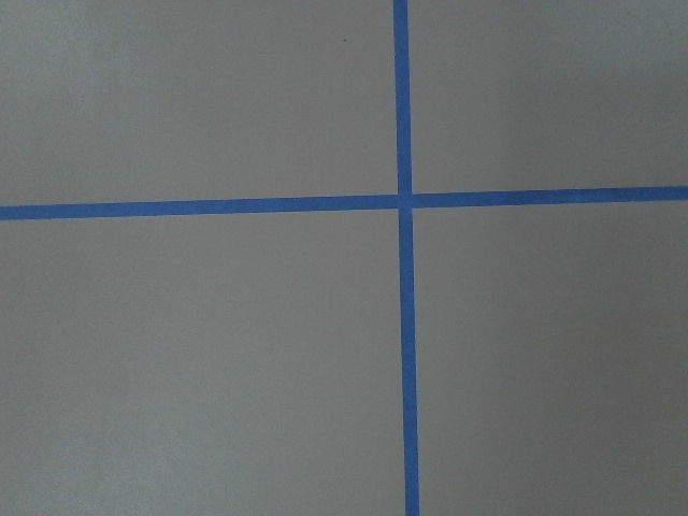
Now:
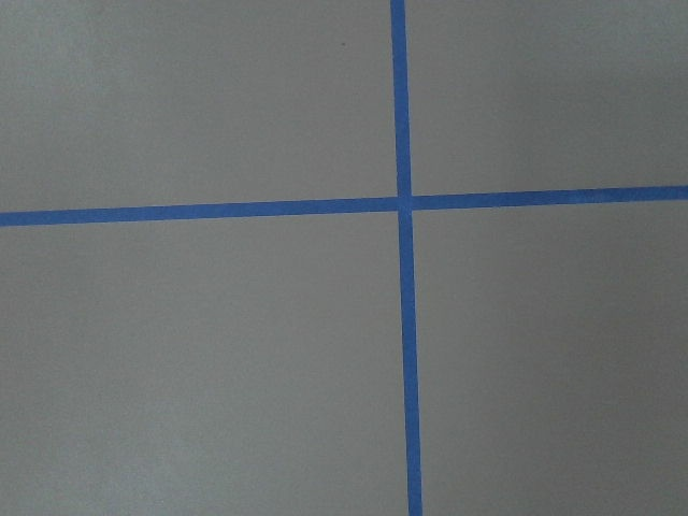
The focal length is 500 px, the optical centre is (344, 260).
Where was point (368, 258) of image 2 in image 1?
[367, 256]
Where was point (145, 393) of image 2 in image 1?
[143, 390]
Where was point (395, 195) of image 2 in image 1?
[395, 192]
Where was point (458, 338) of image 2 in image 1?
[457, 336]
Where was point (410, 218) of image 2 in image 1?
[410, 216]
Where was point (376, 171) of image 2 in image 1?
[377, 168]
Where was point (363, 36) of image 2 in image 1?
[365, 32]
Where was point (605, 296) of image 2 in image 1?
[605, 296]
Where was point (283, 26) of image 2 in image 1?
[284, 22]
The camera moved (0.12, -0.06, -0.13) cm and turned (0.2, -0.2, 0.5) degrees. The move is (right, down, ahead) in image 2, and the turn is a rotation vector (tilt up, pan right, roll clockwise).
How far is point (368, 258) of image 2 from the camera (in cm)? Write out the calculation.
Match in image 1: (367, 256)
Lens distortion: small
Without the rotation = (367, 256) rotated by (-0.2, 0.2, -0.5) degrees = (369, 258)
Shift in x = 369 - 368 = 1 px, too small to triangulate
Depth ≈ 35.6 cm
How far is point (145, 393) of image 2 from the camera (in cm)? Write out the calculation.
Match in image 1: (143, 390)
Lens distortion: small
Without the rotation = (143, 390) rotated by (-0.2, 0.2, -0.5) degrees = (146, 393)
Shift in x = 146 - 145 = 1 px, too small to triangulate
Depth ≈ 36.4 cm
